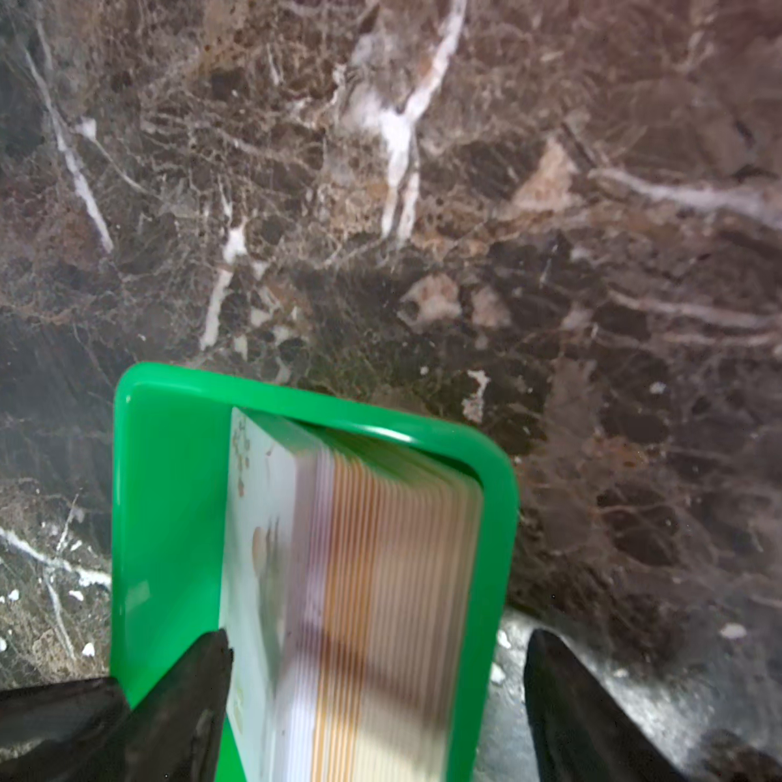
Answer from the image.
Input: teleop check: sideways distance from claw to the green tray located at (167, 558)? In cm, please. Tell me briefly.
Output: 5.5cm to the left, more or less.
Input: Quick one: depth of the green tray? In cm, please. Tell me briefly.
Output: Approximately 12.0cm.
